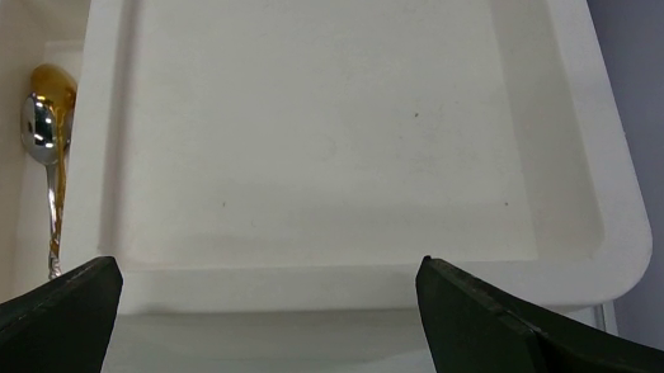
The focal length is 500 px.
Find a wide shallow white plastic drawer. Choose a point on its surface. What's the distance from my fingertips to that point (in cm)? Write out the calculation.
Where the fingertips would meet: at (264, 268), depth ~ 14.9 cm
Wide shallow white plastic drawer: at (343, 86), depth ~ 21.1 cm
Ahead = object depth - fingertip depth = 21.1 - 14.9 = 6.2 cm
Right of the fingertips ~ 3.3 cm
Down from the fingertips ~ -6.8 cm
Distance = sqrt(ahead**2 + right**2 + down**2) = sqrt(6.2**2 + 3.3**2 + (-6.8)**2) = 9.8 cm
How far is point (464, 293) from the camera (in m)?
0.112
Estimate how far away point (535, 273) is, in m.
0.156
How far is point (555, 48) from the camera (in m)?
0.184
